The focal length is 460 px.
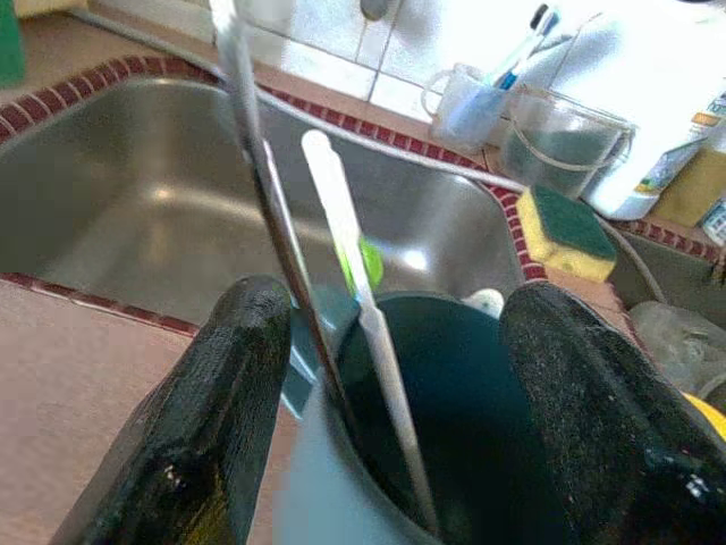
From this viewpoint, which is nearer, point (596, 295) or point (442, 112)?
point (596, 295)

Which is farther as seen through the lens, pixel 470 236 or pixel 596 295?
pixel 470 236

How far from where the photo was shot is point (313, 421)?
112 mm

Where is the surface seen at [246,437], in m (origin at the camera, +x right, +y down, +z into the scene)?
(-0.019, 0.026, 0.070)

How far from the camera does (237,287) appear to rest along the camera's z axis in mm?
94

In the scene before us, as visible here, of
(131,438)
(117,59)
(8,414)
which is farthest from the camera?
(117,59)

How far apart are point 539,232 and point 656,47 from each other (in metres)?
0.258

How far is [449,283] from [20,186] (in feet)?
1.331

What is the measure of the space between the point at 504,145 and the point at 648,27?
197 mm

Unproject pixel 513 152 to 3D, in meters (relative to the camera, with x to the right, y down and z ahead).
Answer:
(0.151, -0.123, 0.474)

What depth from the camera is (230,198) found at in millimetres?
543

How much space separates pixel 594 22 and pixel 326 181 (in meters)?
0.507

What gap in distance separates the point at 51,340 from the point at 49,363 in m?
0.013

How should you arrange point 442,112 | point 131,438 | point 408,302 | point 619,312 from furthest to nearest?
point 442,112, point 619,312, point 408,302, point 131,438

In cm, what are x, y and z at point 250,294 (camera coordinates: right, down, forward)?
(-2.3, 0.5, 9.0)

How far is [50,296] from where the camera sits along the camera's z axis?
0.218 metres

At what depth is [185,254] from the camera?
49.9cm

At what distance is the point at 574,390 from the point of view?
0.073 metres

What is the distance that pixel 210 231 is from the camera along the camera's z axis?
20.88 inches

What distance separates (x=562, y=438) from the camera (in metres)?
0.077

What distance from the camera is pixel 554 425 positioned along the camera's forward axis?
0.080 metres

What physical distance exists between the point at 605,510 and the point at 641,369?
21 millimetres

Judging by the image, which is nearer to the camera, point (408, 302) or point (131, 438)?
point (131, 438)
